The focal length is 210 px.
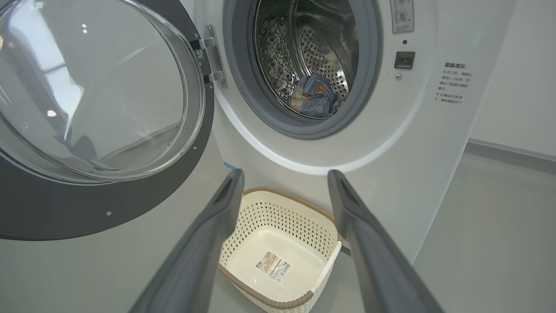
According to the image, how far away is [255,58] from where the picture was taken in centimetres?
48.6

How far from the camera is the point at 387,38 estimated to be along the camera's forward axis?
0.855 feet

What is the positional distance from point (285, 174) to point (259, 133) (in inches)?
4.57

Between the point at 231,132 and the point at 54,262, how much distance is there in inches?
24.91

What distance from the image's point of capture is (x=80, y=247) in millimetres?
606

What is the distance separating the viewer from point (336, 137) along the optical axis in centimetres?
38.5

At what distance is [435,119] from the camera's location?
257mm

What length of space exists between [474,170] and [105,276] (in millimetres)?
1165

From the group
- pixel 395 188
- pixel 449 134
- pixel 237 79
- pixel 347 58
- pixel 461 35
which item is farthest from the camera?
pixel 347 58

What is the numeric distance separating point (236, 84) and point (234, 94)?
2.6cm

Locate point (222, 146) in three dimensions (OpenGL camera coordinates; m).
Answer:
(-0.155, 0.027, -0.618)

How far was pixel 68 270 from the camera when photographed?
0.553m

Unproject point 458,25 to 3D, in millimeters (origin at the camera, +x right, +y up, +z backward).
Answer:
(181, 129, -202)

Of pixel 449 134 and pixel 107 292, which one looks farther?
pixel 107 292

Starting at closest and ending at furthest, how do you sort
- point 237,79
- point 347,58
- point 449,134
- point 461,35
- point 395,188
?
point 461,35 < point 449,134 < point 395,188 < point 237,79 < point 347,58

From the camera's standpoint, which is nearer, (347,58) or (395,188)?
(395,188)

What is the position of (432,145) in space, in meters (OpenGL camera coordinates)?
(0.205, 0.013, -0.275)

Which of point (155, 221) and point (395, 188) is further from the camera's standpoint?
point (155, 221)

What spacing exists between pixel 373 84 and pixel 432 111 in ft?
0.275

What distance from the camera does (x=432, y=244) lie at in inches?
20.36

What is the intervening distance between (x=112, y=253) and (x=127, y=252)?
4.5cm

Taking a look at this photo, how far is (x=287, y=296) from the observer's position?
0.455m

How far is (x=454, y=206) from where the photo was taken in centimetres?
60.0
